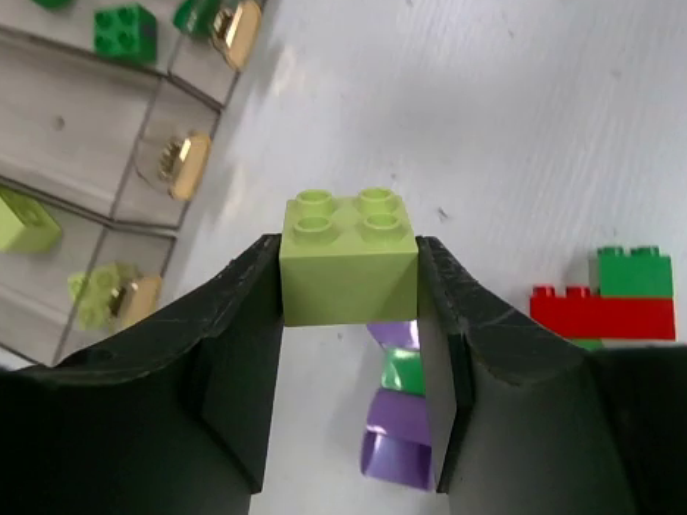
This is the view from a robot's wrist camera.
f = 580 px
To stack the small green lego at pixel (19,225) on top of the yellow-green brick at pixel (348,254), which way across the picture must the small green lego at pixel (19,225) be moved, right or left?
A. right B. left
A

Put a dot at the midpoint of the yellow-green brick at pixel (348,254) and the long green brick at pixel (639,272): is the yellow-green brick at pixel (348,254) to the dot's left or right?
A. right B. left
B

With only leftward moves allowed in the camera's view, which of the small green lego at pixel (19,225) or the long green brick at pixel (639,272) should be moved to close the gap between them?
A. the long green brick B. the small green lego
A

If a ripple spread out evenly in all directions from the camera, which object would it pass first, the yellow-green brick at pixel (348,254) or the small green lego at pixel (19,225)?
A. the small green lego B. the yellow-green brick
B

